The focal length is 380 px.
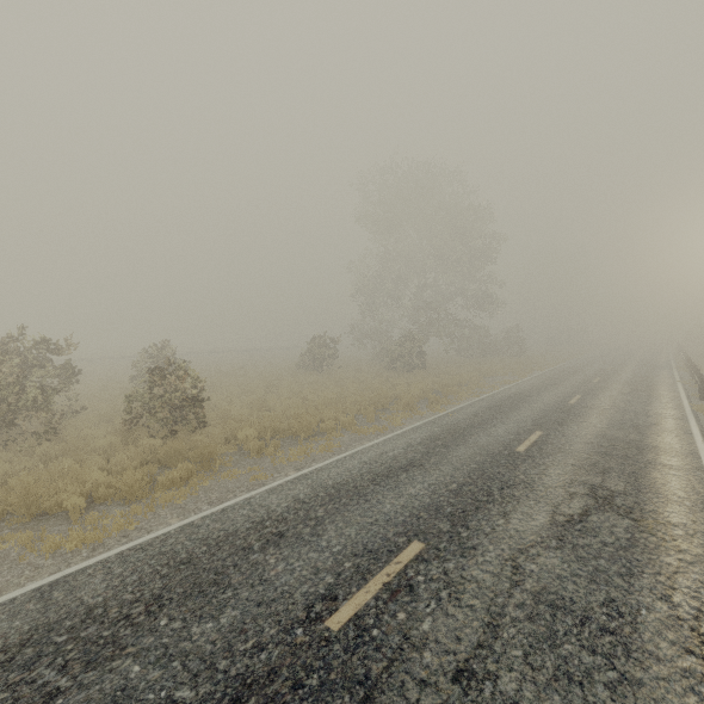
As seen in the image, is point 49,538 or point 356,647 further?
point 49,538

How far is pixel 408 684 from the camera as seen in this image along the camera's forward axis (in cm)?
335

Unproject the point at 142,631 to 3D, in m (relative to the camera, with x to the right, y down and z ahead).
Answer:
(-2.21, 2.95, 3.99)

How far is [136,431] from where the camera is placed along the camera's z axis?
445 inches

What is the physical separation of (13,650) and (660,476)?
10.8 meters

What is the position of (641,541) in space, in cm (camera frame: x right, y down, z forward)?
(428, 280, 565)

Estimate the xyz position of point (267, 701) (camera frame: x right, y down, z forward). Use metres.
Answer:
(-0.71, 2.95, 3.20)

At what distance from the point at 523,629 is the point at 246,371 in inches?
958

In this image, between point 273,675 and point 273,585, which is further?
point 273,585

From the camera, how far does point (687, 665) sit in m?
3.60

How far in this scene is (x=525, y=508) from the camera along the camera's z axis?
6.57 meters

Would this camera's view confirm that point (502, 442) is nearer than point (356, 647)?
No

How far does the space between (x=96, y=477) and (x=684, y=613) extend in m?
9.84

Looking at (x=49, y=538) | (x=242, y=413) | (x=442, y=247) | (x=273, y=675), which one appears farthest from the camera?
(x=442, y=247)

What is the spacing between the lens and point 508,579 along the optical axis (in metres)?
4.75

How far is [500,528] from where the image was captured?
19.5ft

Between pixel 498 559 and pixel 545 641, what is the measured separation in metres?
1.34

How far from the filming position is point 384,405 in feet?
54.2

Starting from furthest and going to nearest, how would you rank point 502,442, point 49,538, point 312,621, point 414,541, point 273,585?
point 502,442 > point 49,538 > point 414,541 > point 273,585 > point 312,621

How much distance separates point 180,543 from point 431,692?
412 cm

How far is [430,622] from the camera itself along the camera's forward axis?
13.3 ft

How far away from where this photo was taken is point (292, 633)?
3923 mm

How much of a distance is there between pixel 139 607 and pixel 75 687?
1.00 m
